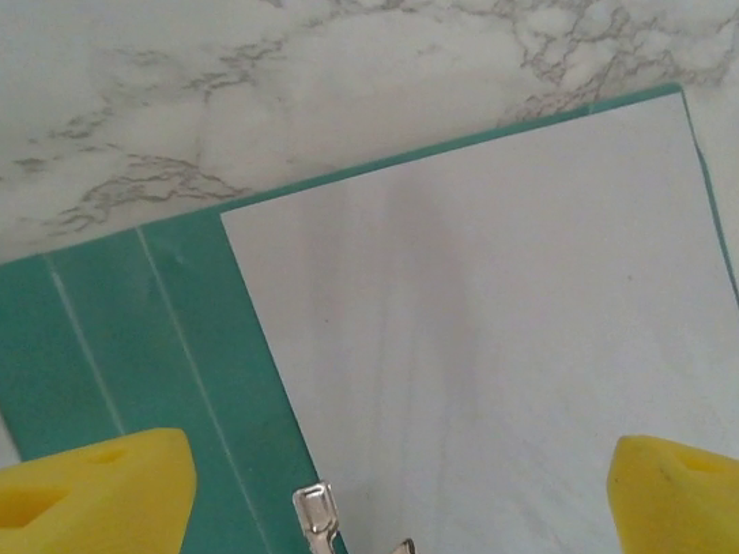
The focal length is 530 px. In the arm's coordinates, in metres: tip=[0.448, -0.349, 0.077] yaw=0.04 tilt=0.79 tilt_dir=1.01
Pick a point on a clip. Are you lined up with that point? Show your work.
Clip: at (324, 542)
Going straight down, the gripper lands at: (298, 423)
Gap right in the image ≈ 0.004 m
Gap up in the image ≈ -0.028 m
Image right, in the arm's axes = (cos(yaw), sin(yaw)) = (cos(0.04), sin(0.04)) = (0.999, 0.040)
Image up, in the arm's axes = (-sin(yaw), cos(yaw)) = (-0.040, 0.999)
Move = gap right · image right + gap up · image up = 0.004 · (0.999, 0.040) + (-0.028) · (-0.040, 0.999) = (0.005, -0.028) m
Goal = tip + move = (0.448, -0.349) + (0.005, -0.028) = (0.453, -0.377) m
Distance to move = √(0.005² + (-0.028)²) = 0.028 m
Lined up (within 0.02 m)? 0.028 ≥ 0.02, so no
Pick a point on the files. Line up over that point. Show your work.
Files: at (508, 338)
Going straight down, the gripper lands at: (298, 423)
Gap right in the image ≈ 0.074 m
Gap up in the image ≈ 0.025 m
Image right, in the arm's axes = (cos(yaw), sin(yaw)) = (cos(0.04), sin(0.04)) = (0.999, 0.040)
Image up, in the arm's axes = (-sin(yaw), cos(yaw)) = (-0.040, 0.999)
Move = gap right · image right + gap up · image up = 0.074 · (0.999, 0.040) + 0.025 · (-0.040, 0.999) = (0.073, 0.028) m
Goal = tip + move = (0.448, -0.349) + (0.073, 0.028) = (0.521, -0.321) m
Distance to move = √(0.073² + 0.028²) = 0.078 m
Already lined up (within 0.02 m)? 0.078 ≥ 0.02, so no
